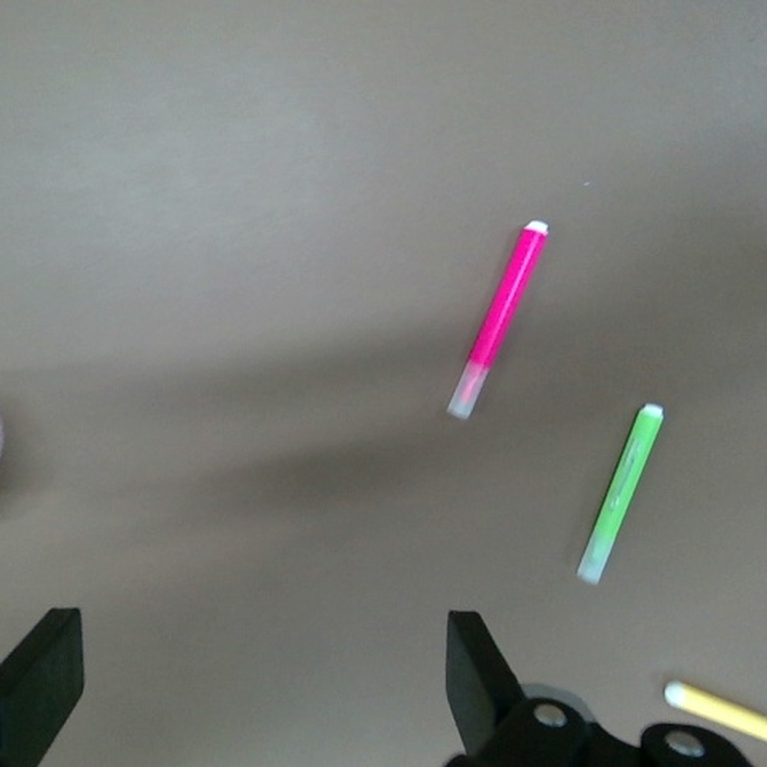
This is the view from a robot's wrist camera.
If a spotlight sweeping sideways lit the green marker near (x=649, y=416) first and then the pink marker near (x=532, y=238), which way was it moving, left or right?
a: right
b: left
Answer: b
If this photo were rotated 90 degrees counterclockwise, would the green marker near (x=649, y=416) end up nearer the bottom or top?
a: top
b: bottom
Answer: a
If the items were listed from top to bottom as they appear in the image, would the green marker near (x=649, y=416) come before the pink marker near (x=532, y=238)?
a: no
b: yes
Answer: a
